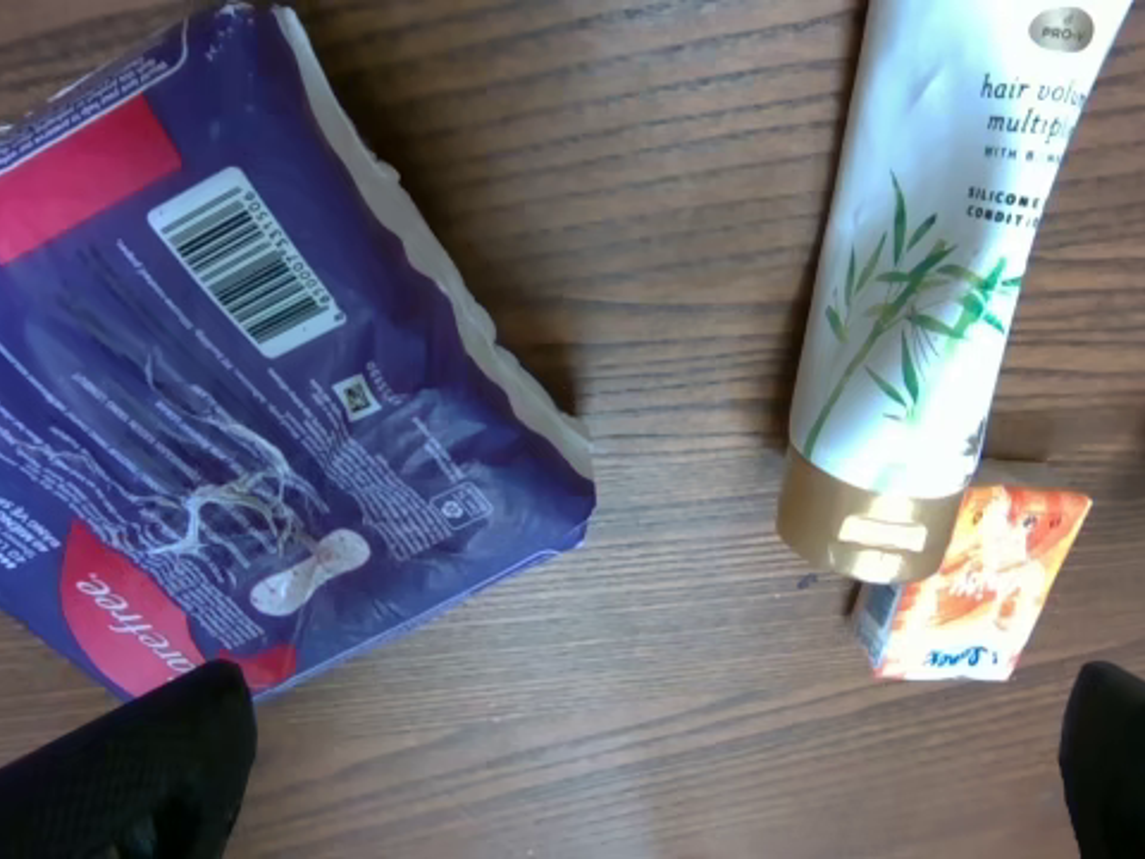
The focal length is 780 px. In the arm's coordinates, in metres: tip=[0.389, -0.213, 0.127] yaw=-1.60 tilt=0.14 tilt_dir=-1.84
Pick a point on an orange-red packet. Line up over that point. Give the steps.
Orange-red packet: at (943, 628)
Going straight down, the gripper lands at: (572, 326)
Offset right in the image: about 0.116 m
Offset up in the image: about -0.098 m
Image right, in the arm's axes = (cos(yaw), sin(yaw)) = (cos(-1.60), sin(-1.60)) = (-0.029, -1.000)
Image up, in the arm's axes = (-sin(yaw), cos(yaw)) = (1.000, -0.029)
Move = offset right * image right + offset up * image up = 0.116 * (-0.029, -1.000) + (-0.098) * (1.000, -0.029) = (-0.101, -0.113) m
Goal = tip + move = (0.389, -0.213) + (-0.101, -0.113) = (0.288, -0.326) m
Distance to move = sqrt((-0.101)^2 + (-0.113)^2) = 0.152 m
Lined up before the move (within 0.02 m)? 0.152 >= 0.02, so no
